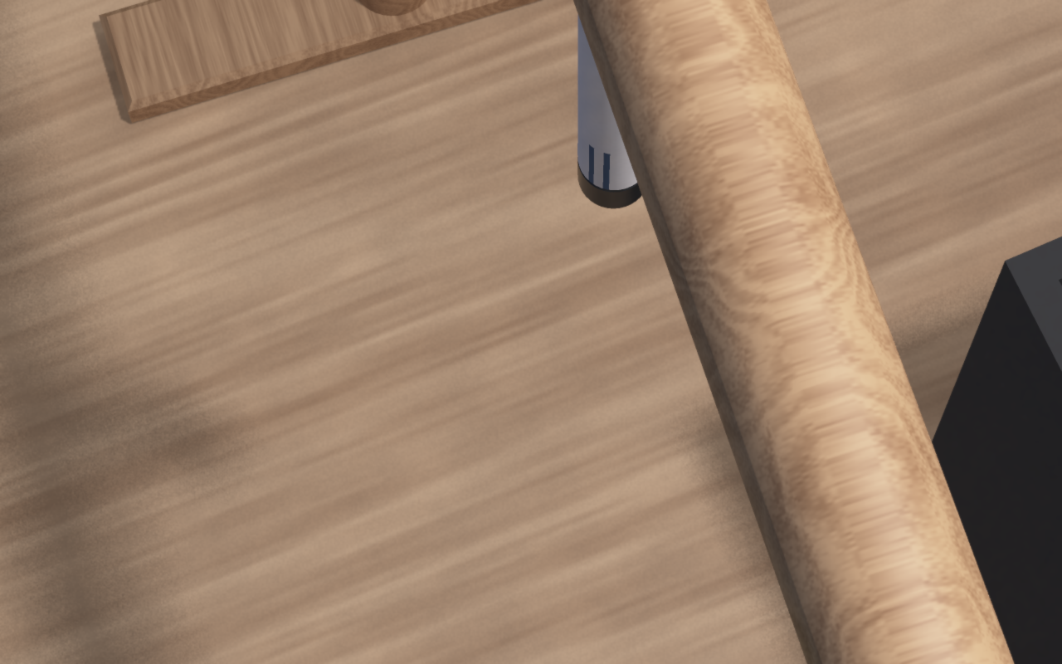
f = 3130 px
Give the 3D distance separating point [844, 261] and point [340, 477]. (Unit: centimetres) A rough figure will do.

46

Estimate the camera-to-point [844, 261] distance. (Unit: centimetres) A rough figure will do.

38

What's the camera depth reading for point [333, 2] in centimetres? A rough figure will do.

86

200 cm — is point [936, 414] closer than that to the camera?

yes

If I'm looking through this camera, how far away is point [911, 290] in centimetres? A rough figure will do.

84

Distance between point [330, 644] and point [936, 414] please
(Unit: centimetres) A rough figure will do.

17

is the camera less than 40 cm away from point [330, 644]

no

